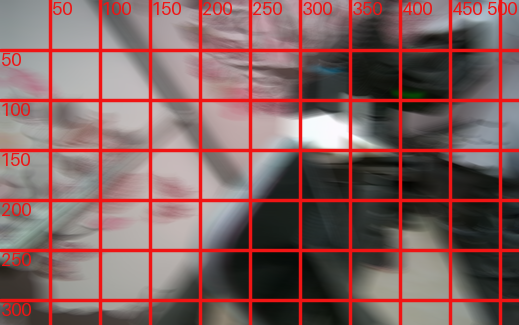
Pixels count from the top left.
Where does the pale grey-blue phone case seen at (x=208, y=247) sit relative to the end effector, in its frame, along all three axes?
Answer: 1.7 cm to the left; 3.6 cm up; 2.1 cm back.
